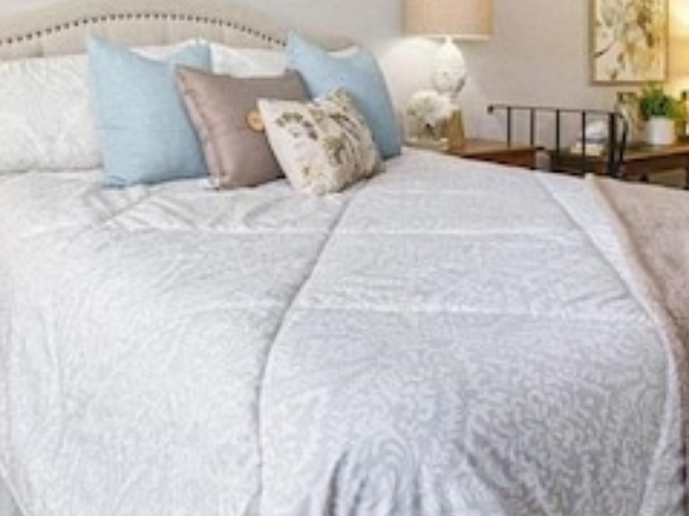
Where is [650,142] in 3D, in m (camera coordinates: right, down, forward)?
(1.63, -0.65, 4.88)

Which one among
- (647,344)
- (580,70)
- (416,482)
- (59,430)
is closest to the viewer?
(416,482)

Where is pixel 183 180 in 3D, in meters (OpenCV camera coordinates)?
(-0.44, -0.22, 2.33)

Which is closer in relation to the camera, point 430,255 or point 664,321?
point 664,321

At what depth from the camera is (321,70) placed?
2.75 metres

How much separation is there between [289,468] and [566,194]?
1359 millimetres

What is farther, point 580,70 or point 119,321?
point 580,70

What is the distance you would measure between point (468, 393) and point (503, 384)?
2.0 inches

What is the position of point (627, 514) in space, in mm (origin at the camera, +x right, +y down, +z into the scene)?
(316, 285, 1080)

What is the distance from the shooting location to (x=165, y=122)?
90.9 inches

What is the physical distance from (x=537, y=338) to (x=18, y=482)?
93 centimetres

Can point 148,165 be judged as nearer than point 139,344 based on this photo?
No

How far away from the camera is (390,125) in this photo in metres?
2.82

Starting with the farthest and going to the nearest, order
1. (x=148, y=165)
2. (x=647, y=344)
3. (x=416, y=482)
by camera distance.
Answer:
1. (x=148, y=165)
2. (x=647, y=344)
3. (x=416, y=482)

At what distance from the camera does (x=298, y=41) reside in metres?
2.85

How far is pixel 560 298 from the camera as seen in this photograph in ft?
4.15

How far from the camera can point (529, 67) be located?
458 cm

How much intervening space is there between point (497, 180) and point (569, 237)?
0.72m

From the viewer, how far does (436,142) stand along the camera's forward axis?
3806 millimetres

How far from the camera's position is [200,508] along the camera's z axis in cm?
100

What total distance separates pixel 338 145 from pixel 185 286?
3.48 feet

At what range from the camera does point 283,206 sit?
2.02 meters

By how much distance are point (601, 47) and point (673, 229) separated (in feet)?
11.4
